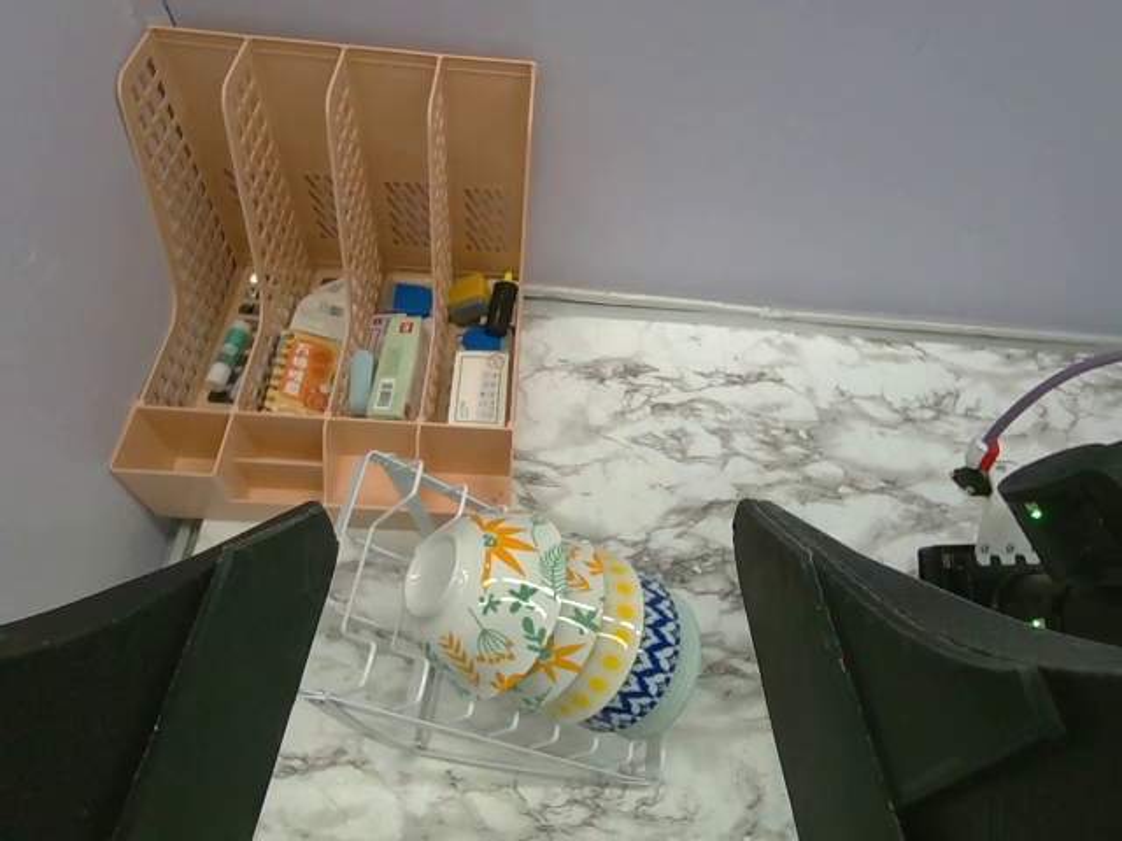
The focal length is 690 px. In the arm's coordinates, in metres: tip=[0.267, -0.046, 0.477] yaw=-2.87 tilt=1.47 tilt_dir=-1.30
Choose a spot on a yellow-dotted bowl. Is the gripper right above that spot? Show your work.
Yellow-dotted bowl: at (614, 656)
Spot straight below the gripper: (505, 785)
Offset right in the image ≈ 0.062 m
Offset up in the image ≈ 0.052 m
Image right, in the arm's axes = (cos(yaw), sin(yaw)) = (cos(-2.87), sin(-2.87)) = (-0.963, -0.268)
Image up, in the arm's axes = (-sin(yaw), cos(yaw)) = (0.268, -0.963)
Move = offset right × image right + offset up × image up = 0.062 × (-0.963, -0.268) + 0.052 × (0.268, -0.963) = (-0.046, -0.067) m
Target = tip + move = (0.267, -0.046) + (-0.046, -0.067) = (0.221, -0.113) m
Length of the move = √((-0.046)² + (-0.067)²) = 0.081 m
Lined up (within 0.02 m)? 0.081 ≥ 0.02, so no
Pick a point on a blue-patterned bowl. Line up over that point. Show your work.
Blue-patterned bowl: at (649, 682)
Spot straight below the gripper: (505, 785)
Offset right in the image ≈ 0.089 m
Offset up in the image ≈ 0.045 m
Image right, in the arm's axes = (cos(yaw), sin(yaw)) = (cos(-2.87), sin(-2.87)) = (-0.963, -0.268)
Image up, in the arm's axes = (-sin(yaw), cos(yaw)) = (0.268, -0.963)
Move = offset right × image right + offset up × image up = 0.089 × (-0.963, -0.268) + 0.045 × (0.268, -0.963) = (-0.074, -0.067) m
Target = tip + move = (0.267, -0.046) + (-0.074, -0.067) = (0.193, -0.113) m
Length of the move = √((-0.074)² + (-0.067)²) = 0.100 m
Lined up before the move (within 0.02 m)? 0.100 ≥ 0.02, so no
